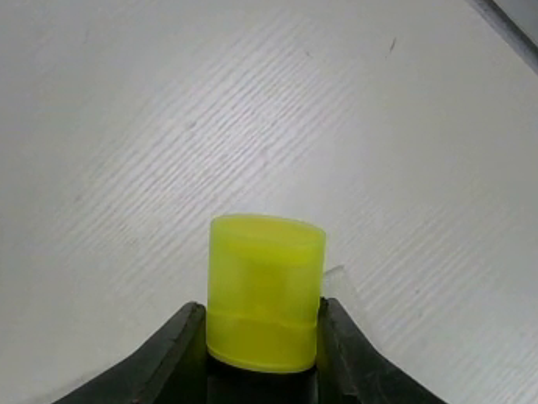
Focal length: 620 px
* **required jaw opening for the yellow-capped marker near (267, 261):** 25 millimeters
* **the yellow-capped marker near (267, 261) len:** 35 millimeters
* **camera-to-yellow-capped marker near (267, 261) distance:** 134 millimeters
